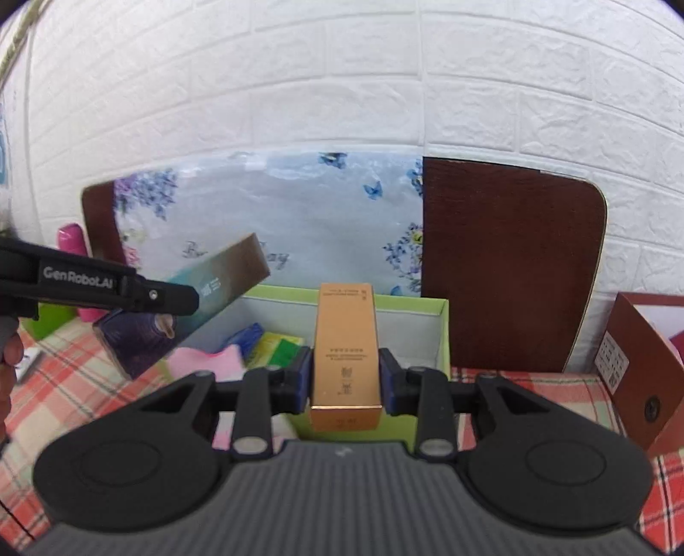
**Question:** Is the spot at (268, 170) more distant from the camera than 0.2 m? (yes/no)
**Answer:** yes

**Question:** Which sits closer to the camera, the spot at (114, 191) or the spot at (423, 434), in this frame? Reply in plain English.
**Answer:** The nearer one is the spot at (423, 434).

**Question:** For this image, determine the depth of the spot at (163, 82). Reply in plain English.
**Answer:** It's 0.342 m away.

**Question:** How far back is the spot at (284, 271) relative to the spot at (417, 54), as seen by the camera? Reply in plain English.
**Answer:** I'd say 0.119 m.

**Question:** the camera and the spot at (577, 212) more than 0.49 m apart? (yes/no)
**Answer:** no

